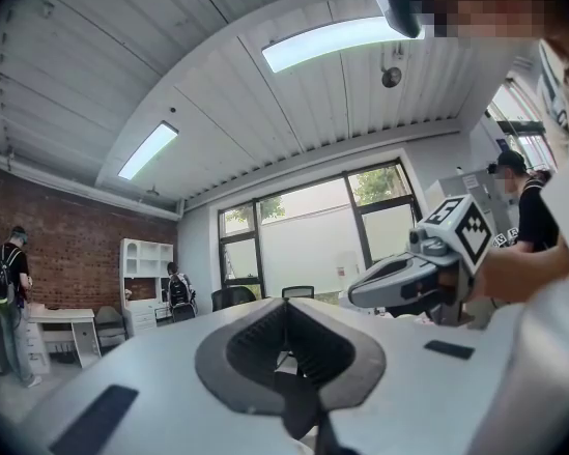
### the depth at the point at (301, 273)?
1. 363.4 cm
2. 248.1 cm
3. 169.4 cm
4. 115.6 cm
2

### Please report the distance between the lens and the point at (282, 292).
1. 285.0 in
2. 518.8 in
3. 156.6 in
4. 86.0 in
4

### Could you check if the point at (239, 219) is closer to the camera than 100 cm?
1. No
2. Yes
1

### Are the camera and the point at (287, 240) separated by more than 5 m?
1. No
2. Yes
1

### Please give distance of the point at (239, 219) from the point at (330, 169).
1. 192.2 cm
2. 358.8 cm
1

